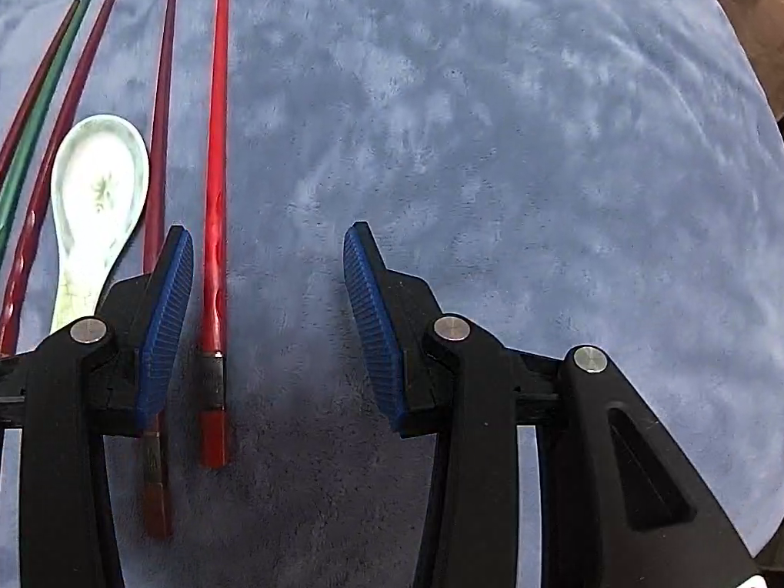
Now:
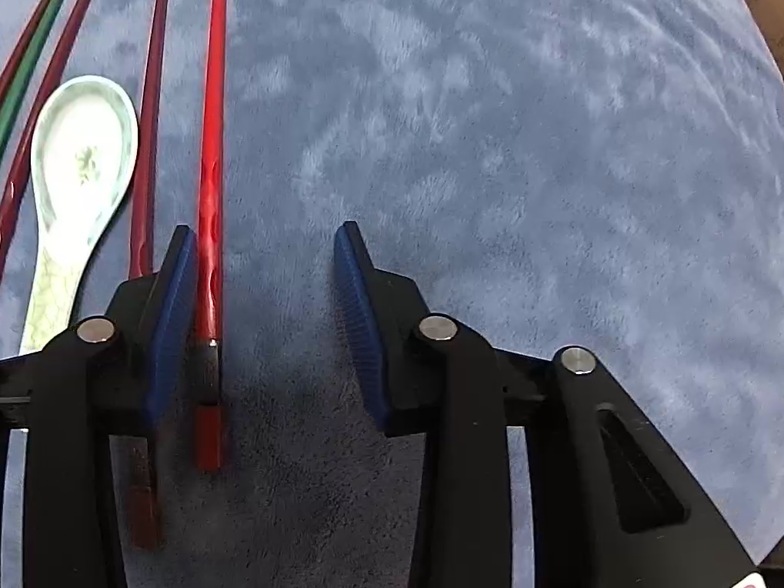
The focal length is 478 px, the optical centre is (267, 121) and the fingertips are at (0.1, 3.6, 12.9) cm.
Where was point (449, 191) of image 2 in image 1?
[431, 217]
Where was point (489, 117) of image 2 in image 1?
[469, 148]
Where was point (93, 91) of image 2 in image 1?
[107, 128]
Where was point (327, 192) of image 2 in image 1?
[319, 219]
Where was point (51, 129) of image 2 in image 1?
[68, 163]
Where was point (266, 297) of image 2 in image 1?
[265, 314]
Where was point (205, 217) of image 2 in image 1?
[210, 242]
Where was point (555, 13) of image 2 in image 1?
[536, 45]
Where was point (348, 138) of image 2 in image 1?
[338, 170]
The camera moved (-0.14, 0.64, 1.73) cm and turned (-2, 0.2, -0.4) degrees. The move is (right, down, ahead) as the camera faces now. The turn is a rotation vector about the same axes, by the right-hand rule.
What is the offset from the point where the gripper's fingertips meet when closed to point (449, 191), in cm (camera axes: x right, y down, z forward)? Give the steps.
Same point in image 1: (431, 217)
Lens distortion: small
With the camera's turn undone = (431, 217) rotated by (2, -0.2, 0.4) degrees = (427, 201)
Parallax in x = 427 − 449 = -22 px
Pixels from centre = 427 − 267 = 160 px
Depth = (focal length × move right − pixels from centre × move ahead) ÷ parallax = (478 × (-0.14) − 160 × 1.73) ÷ (-22) = (-66.92 − 276.8) ÷ (-22) = -343.72 ÷ (-22) = 15.6 cm
Right of the camera ≈ 6.3 cm
Down from the camera ≈ 2.4 cm
Offset = (right, down, depth) − fingertips = (6.3, 2.4, 15.6) − (0.1, 3.6, 12.9) = (6.2, -1.2, 2.7) cm
Would the fingertips close on that exact spot? no
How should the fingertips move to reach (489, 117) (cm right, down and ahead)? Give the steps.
Same point in image 1: (469, 148)
Lens distortion: too large to triangulate
Depth by eye ≈ 16.1 cm
Right of the camera ≈ 8.1 cm
Down from the camera ≈ -0.2 cm
Offset = (right, down, depth) − fingertips = (8.1, -0.2, 16.1) − (0.1, 3.6, 12.9) = (8.0, -3.8, 3.2) cm
Would the fingertips close on that exact spot? no
